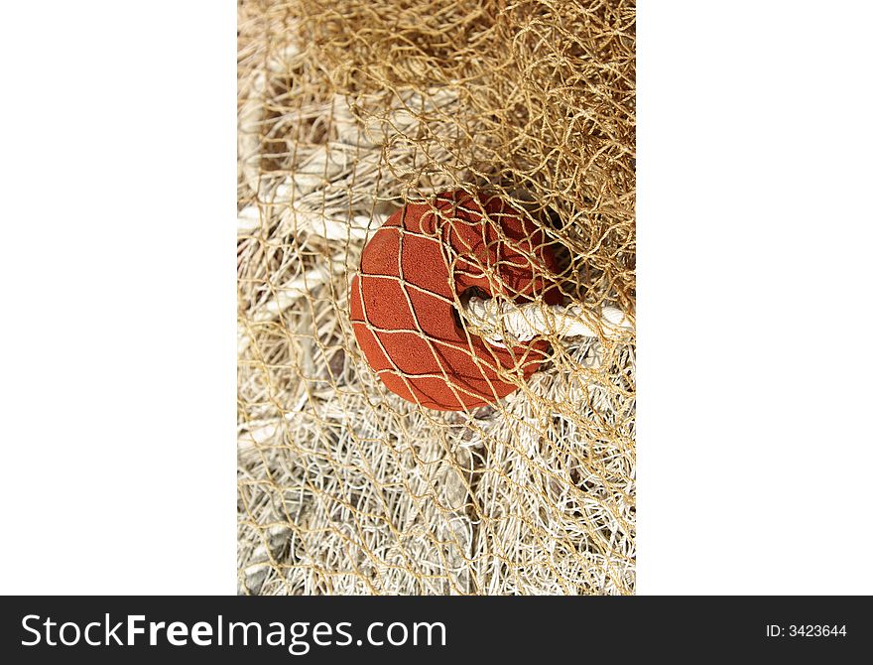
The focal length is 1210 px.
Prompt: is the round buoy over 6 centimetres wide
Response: Yes

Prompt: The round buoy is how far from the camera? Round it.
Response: Estimated at 64 centimetres.

